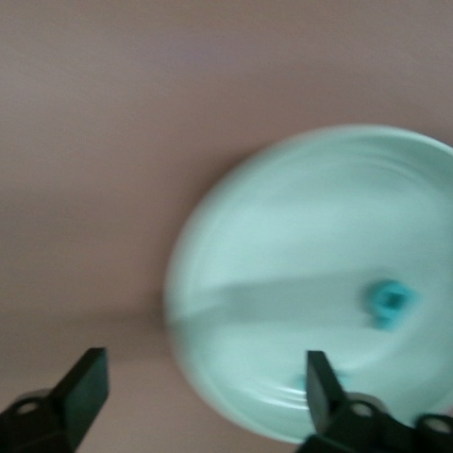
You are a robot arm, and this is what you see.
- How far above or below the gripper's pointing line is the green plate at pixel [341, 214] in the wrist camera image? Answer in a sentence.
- Moving 6.1 centimetres up aligns it.
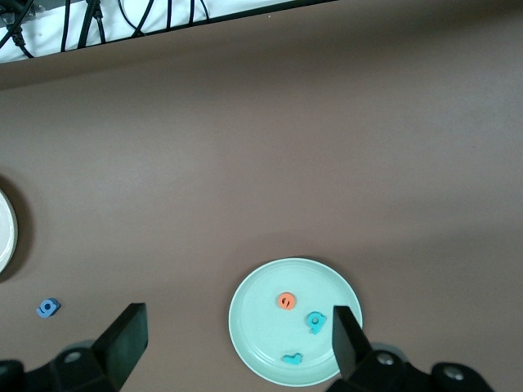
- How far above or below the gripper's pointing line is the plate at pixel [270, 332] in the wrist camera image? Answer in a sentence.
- Moving 18.9 centimetres down aligns it.
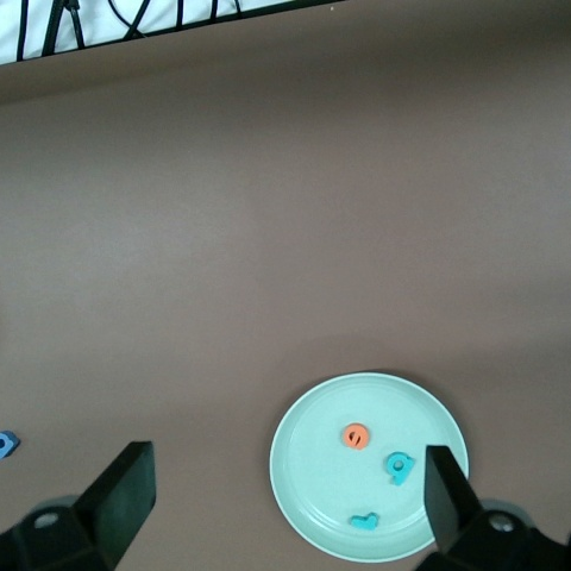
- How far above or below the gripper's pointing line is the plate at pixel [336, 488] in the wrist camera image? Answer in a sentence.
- Moving 18.8 centimetres down aligns it.
